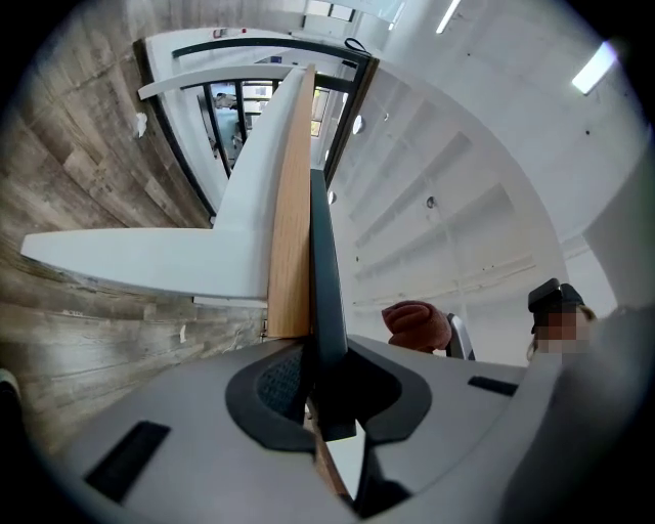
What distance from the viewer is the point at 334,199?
5.963 m

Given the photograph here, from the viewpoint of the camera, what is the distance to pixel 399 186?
4.064 m

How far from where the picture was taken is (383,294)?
470.2cm

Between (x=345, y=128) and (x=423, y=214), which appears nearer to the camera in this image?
(x=345, y=128)

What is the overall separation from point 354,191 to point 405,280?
4.740 m

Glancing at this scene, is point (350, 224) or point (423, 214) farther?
point (350, 224)

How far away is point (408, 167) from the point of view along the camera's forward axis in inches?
142.69

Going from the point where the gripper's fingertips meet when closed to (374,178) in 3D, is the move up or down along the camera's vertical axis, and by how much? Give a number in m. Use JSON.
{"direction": "up", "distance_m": 3.082}

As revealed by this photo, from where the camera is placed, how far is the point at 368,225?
18.889 ft

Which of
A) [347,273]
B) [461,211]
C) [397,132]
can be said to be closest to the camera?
[461,211]

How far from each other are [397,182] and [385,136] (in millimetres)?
1851

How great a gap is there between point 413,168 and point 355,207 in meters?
3.419

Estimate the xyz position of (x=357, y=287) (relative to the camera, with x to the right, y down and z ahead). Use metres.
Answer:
(1.348, 1.126, 6.556)

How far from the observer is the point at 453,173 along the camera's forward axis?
2483 mm

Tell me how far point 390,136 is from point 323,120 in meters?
4.015

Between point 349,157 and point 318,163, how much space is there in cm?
200.0

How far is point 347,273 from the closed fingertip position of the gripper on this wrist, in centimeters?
665.7

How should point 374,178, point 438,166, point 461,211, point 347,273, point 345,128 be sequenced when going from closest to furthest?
point 345,128
point 461,211
point 438,166
point 374,178
point 347,273

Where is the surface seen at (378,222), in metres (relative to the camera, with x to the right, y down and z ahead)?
(1.810, -1.342, 5.198)

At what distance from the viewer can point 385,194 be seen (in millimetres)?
4778

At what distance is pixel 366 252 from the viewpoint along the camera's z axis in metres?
6.013

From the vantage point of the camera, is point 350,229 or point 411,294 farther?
point 350,229

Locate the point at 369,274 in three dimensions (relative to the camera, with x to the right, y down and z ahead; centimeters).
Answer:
(162.2, 51.6, 564.5)

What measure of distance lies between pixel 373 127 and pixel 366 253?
493.2 centimetres

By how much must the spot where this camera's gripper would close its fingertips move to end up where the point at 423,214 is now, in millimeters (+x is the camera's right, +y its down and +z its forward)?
(2363, -1196, 3261)

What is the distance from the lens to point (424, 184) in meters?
3.291
